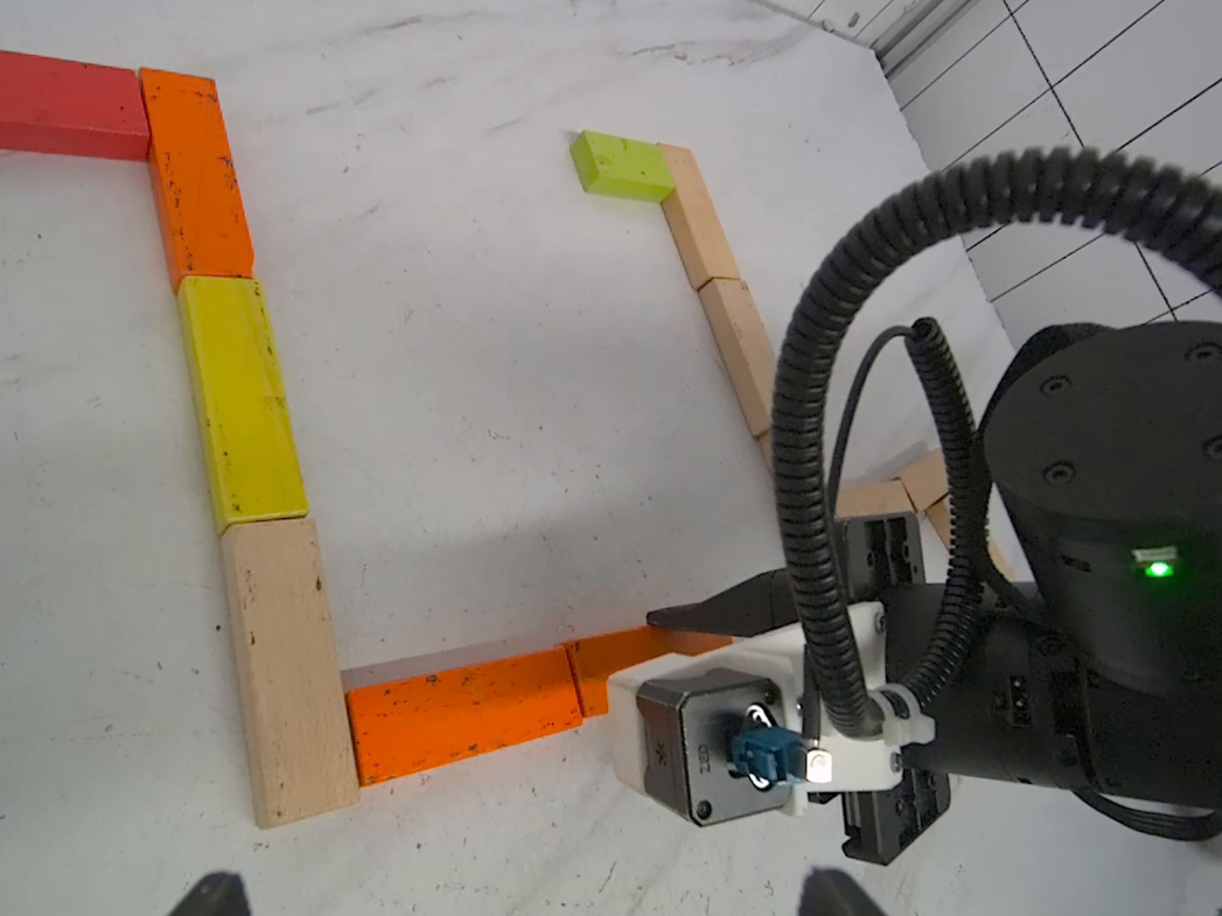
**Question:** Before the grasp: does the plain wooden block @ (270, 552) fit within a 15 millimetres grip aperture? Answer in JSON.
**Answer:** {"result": false}

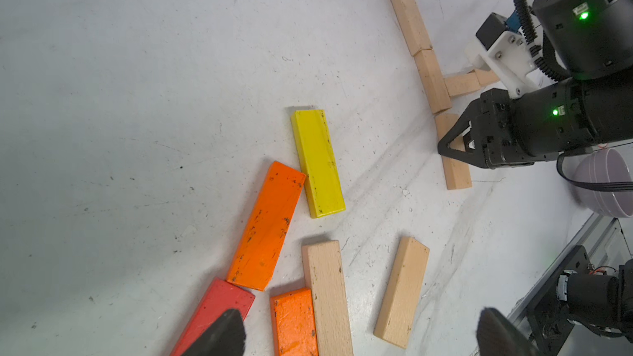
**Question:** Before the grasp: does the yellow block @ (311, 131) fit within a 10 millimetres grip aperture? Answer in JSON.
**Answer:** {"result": false}

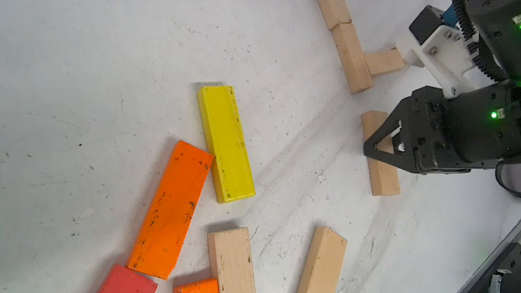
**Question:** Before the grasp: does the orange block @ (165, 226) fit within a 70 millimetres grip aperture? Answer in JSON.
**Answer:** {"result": true}

